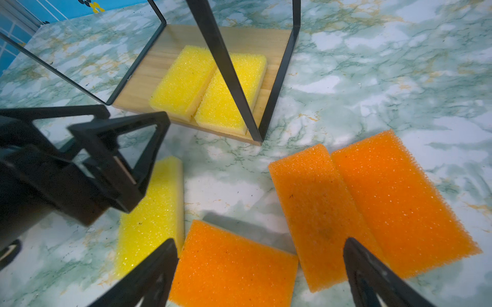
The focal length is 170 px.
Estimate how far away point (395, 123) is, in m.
0.207
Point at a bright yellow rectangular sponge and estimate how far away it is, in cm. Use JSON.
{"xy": [217, 115], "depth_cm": 22.0}
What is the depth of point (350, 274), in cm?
8.3
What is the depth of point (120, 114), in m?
0.302
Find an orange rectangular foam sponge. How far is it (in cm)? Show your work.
Position in the image: (323, 216)
Edges: (289, 229), (354, 203)
Size in pixels = sqrt((354 - 289)^2 + (229 - 203)^2) = 70 px
Physical size: about 6.5 cm
Depth = focal length * physical size / size in pixels = 170 * 6.5 / 70 = 15.8 cm
